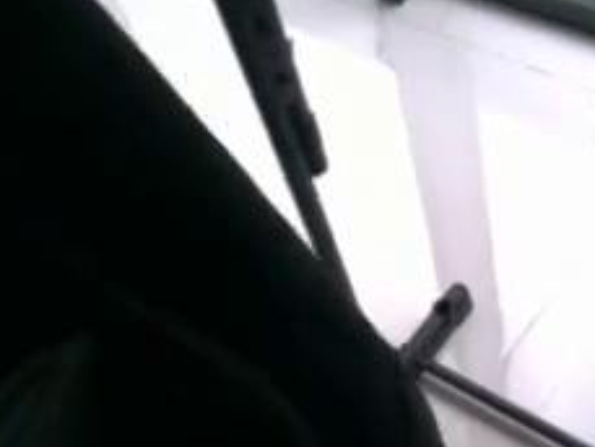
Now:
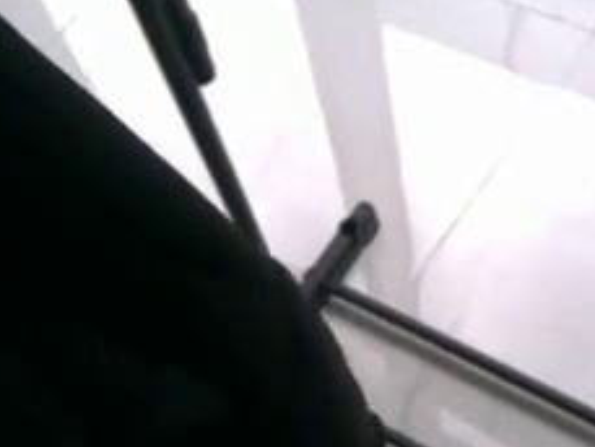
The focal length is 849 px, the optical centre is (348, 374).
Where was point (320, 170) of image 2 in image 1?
[418, 253]
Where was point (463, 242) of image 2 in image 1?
[553, 325]
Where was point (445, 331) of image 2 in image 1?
[533, 411]
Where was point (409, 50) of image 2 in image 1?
[505, 140]
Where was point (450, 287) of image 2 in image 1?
[539, 368]
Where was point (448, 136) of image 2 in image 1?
[542, 222]
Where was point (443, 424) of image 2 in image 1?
out of view
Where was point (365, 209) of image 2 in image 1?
[458, 290]
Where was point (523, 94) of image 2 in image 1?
out of view
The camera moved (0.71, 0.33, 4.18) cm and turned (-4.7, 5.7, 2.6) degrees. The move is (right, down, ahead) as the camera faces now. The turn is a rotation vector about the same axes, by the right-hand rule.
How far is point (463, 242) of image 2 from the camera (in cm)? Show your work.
In image 1: (553, 325)
Lens distortion: small
Without the rotation = (553, 325) rotated by (4.7, -5.7, -2.6) degrees = (463, 249)
Disparity in y = 249 − 242 = 7 px, too small to triangulate
Depth by eye ≈ 114.7 cm
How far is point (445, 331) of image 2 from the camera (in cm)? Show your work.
In image 1: (533, 411)
Lens distortion: small
Without the rotation = (533, 411) rotated by (4.7, -5.7, -2.6) degrees = (446, 335)
Disparity in y = 335 − 331 = 4 px, too small to triangulate
Depth by eye ≈ 110.1 cm
